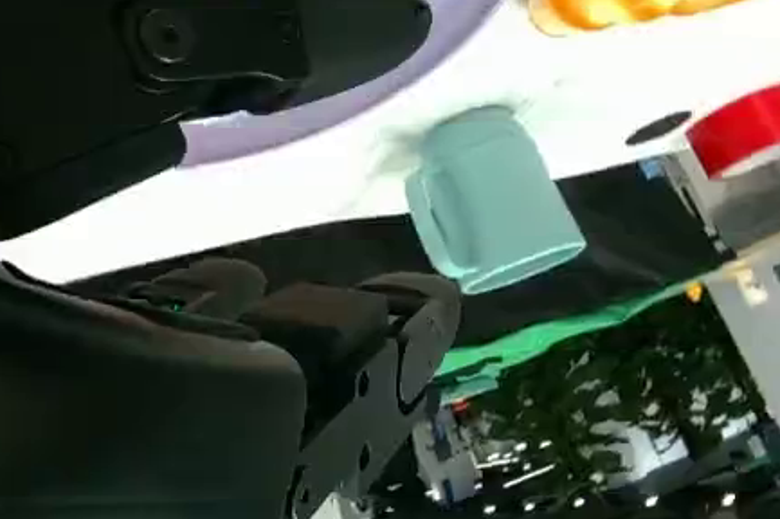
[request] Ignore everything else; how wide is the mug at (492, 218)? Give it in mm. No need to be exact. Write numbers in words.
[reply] eighty-five millimetres
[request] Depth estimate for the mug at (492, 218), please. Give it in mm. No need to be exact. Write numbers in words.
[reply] three hundred ninety-seven millimetres
